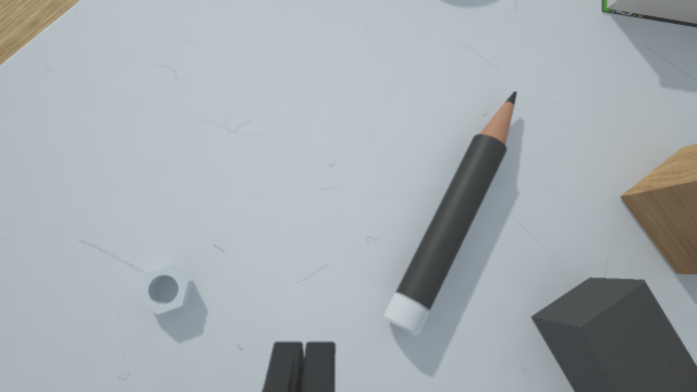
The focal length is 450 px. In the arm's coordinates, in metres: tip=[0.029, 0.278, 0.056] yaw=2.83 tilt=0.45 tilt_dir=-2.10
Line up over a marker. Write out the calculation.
Marker: pixel (451, 223)
Spot straight below the gripper: (301, 345)
Error right in the image ≈ 0.058 m
Error up in the image ≈ 0.048 m
Image right, in the arm's axes = (cos(yaw), sin(yaw)) = (cos(2.83), sin(2.83)) = (-0.952, 0.307)
Image up, in the arm's axes = (-sin(yaw), cos(yaw)) = (-0.307, -0.952)
Move = error right × image right + error up × image up = 0.058 × (-0.952, 0.307) + 0.048 × (-0.307, -0.952) = (-0.070, -0.028) m
New position = tip + move = (0.029, 0.278) + (-0.070, -0.028) = (-0.041, 0.250) m
Distance to move = √((-0.070)² + (-0.028)²) = 0.075 m
Already lined up (within 0.02 m)? 0.075 ≥ 0.02, so no
